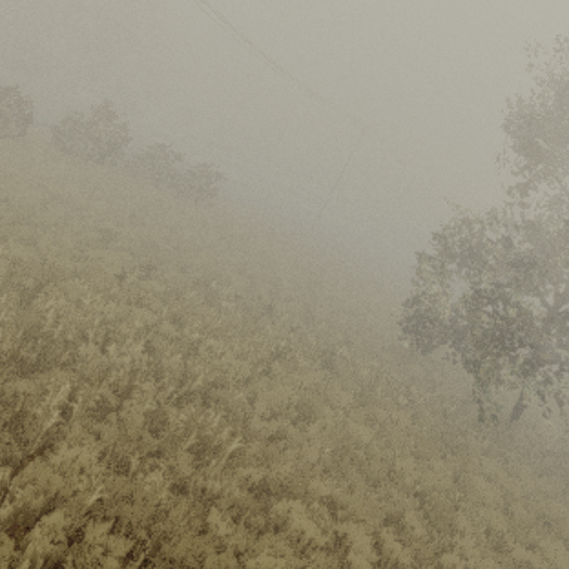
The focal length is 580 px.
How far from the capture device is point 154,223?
25790 mm

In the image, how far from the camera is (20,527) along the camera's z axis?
7.80 m

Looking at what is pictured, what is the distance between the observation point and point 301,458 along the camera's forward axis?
11.3 m

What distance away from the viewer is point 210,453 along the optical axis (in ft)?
33.8

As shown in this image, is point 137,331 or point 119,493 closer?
point 119,493

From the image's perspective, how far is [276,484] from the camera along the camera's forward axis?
34.1ft

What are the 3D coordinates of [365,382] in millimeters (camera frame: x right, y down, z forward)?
(2595, 2856, 18451)

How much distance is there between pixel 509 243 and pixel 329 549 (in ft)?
41.6

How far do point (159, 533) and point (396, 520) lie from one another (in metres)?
4.89

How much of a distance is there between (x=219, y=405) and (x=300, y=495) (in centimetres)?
266

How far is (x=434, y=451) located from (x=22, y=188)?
14719mm

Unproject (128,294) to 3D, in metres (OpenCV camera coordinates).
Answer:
(-3.61, 0.10, 15.08)

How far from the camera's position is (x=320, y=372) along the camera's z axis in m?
16.1

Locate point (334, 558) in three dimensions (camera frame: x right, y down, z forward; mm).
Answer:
(824, 3848, 9264)

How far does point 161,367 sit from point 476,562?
6.84 m

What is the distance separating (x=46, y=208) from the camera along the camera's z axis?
817 inches

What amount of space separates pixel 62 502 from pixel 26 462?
48.6 inches

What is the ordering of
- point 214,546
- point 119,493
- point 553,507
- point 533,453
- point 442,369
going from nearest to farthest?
point 119,493, point 214,546, point 553,507, point 533,453, point 442,369

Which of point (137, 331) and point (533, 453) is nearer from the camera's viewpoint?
point (137, 331)

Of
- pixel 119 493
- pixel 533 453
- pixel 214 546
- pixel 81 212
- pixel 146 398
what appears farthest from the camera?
pixel 81 212

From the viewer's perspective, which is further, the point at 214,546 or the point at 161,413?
the point at 161,413

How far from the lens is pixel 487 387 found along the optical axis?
1697 cm
